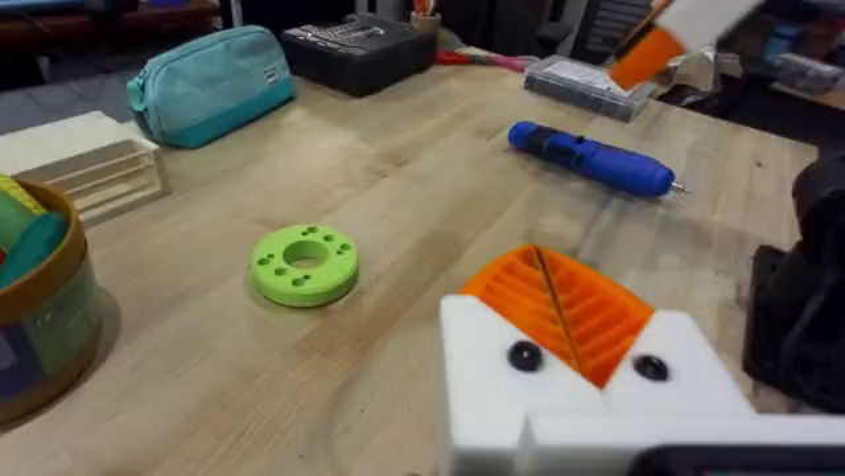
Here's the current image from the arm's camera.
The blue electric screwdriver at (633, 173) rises 4.1 cm from the table.
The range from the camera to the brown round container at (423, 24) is 91.8 cm.
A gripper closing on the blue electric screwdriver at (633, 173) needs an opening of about 4.2 cm.
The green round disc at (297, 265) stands 2.1 cm high.
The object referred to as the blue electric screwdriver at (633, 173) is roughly 22.7 cm long.
